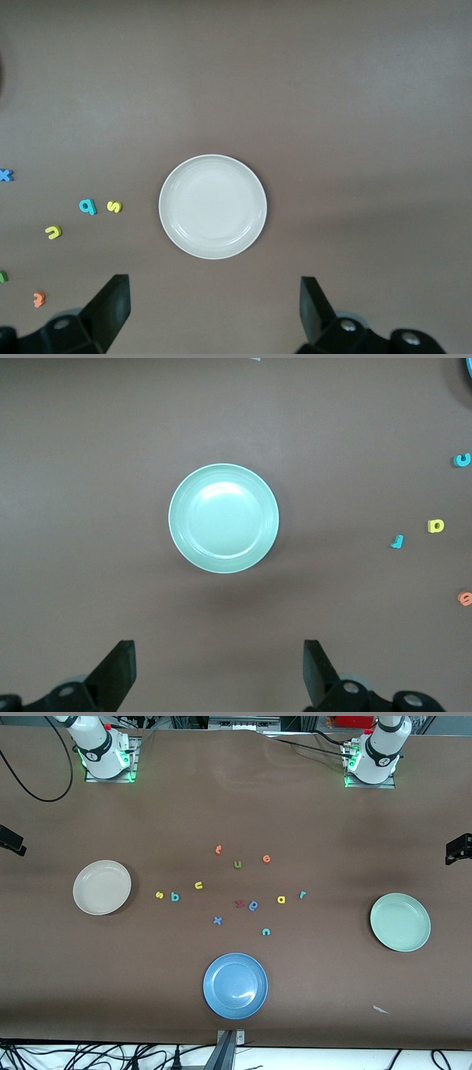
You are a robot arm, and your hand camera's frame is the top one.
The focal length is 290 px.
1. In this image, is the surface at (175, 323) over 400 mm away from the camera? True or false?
true
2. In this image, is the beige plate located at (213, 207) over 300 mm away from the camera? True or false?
true
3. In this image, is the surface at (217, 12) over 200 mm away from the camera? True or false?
true
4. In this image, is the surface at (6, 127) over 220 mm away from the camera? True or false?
true
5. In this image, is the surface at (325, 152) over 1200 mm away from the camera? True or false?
false
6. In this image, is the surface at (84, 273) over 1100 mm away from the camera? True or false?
false
